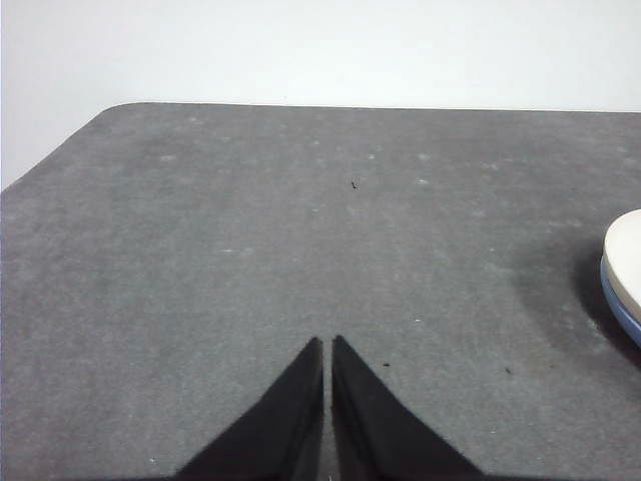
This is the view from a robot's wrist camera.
(1) Determine whether pixel 245,370 or pixel 597,83 is closer to the camera.
Solution: pixel 245,370
(2) Which object lies further away from the lens, pixel 154,45 or pixel 271,380?
Solution: pixel 154,45
(3) Ranking pixel 310,444 and pixel 151,346 by distance from the camera, which comes out farther?
Solution: pixel 151,346
